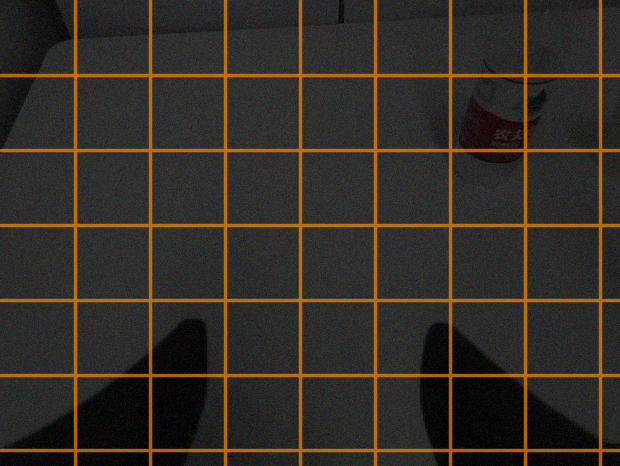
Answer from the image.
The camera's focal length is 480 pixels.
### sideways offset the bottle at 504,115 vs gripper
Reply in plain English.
Taken left-right from the claw, the bottle at 504,115 is located 15.7 cm to the right.

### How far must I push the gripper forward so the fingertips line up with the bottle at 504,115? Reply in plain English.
Ignoring sideways offset, the bottle at 504,115 is ahead of the fingertips along the gripper's axis by 30.2 cm.

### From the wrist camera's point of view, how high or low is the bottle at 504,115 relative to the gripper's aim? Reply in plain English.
To line the gripper up with the bottle at 504,115 in its own frame, it must move 0.8 cm up.

